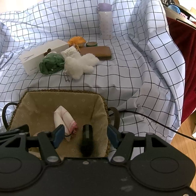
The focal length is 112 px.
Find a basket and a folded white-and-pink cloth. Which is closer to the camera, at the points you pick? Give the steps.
Basket: pixel (59, 92), depth: about 29.8 cm
Folded white-and-pink cloth: pixel (64, 118), depth: about 26.7 cm
Comparison: 26.7 < 29.8
Answer: folded white-and-pink cloth
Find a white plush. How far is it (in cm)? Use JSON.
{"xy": [79, 66], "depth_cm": 28.1}
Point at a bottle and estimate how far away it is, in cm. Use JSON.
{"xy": [105, 22], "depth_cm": 40.9}
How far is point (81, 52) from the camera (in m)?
0.367
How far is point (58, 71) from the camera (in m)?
0.326
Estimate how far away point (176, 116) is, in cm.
25.3
